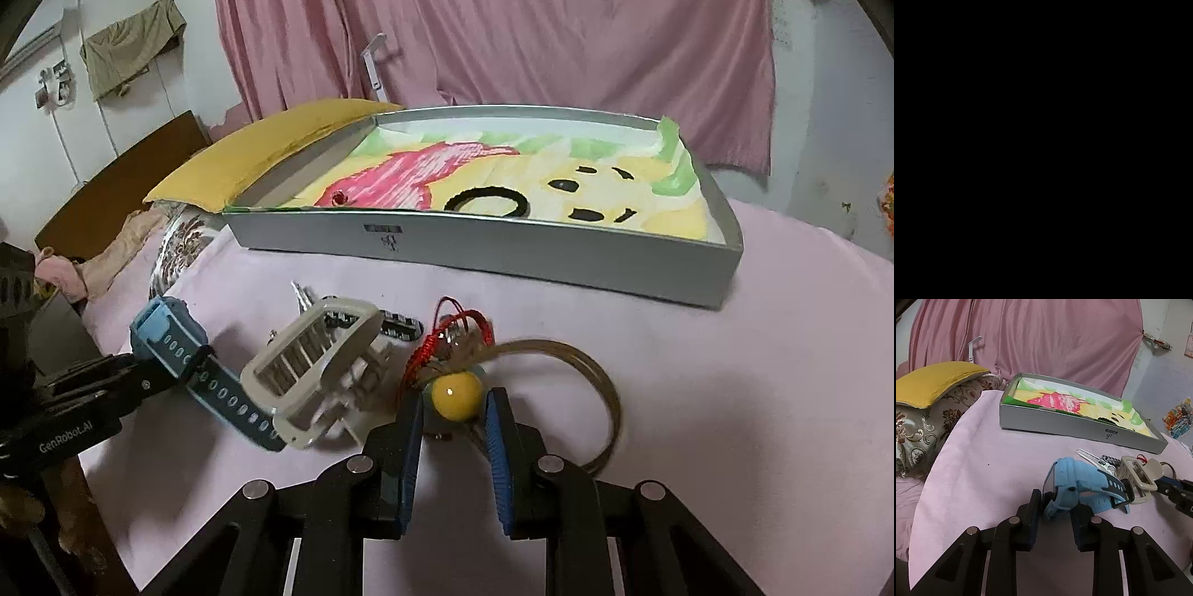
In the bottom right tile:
Query: what is distance of the grey tray at (1057, 427) to the camera
A rough figure will do. Don't use digits.
Result: one hundred ninety-four millimetres
Query: Work out how far the pink cloth at (984, 459) is from the camera's viewpoint. A rough figure will do. Don't use digits.
Result: one hundred forty-eight millimetres
Query: How far does the blue watch at (1075, 482) lie from the point of view of this shot? A rough figure will do. Don't use digits.
Result: eighty-five millimetres
Query: What is the Euclidean distance between the grey tray at (1057, 427) and the spot at pixel (1078, 368)? A rough figure will do. Don't use digits.
Result: one thousand two hundred twenty-five millimetres
Query: Does the spot at pixel (1111, 385) fall at a range of less than 2000 millimetres from the camera?
Result: yep
Query: What's the range from the camera to the spot at pixel (1031, 406)? A rough figure will do. Don't use digits.
Result: one hundred seventy-one millimetres
